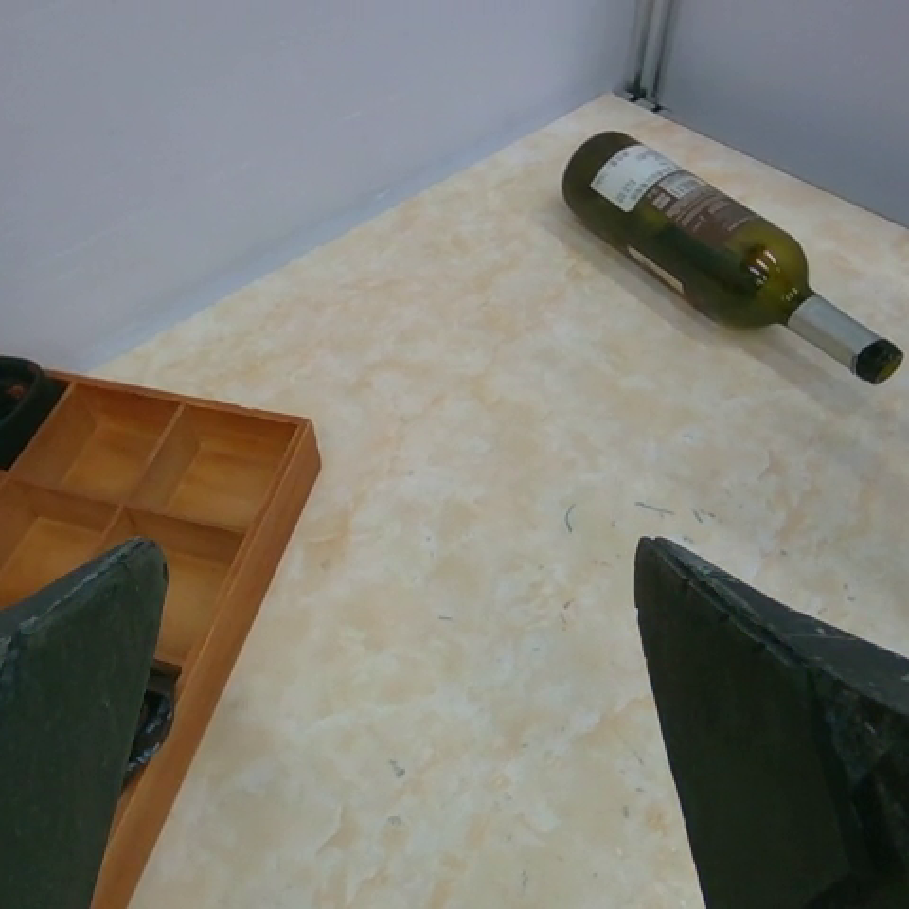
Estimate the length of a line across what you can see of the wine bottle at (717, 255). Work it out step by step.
Real size: about 29.3 cm
Edge pixels: (569, 162), (896, 368)
Apparent size = sqrt((896 - 569)^2 + (368 - 162)^2) = 386 px
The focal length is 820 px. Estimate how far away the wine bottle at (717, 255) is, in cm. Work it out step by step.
Depth = focal length * real size / apparent size = 820 * 29.3 / 386 = 62.2 cm
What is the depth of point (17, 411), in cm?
51.5
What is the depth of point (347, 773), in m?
0.428
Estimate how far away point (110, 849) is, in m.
0.366
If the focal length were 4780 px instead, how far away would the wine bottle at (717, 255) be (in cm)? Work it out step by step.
Depth = focal length * real size / apparent size = 4780 * 29.3 / 386 = 362.8 cm
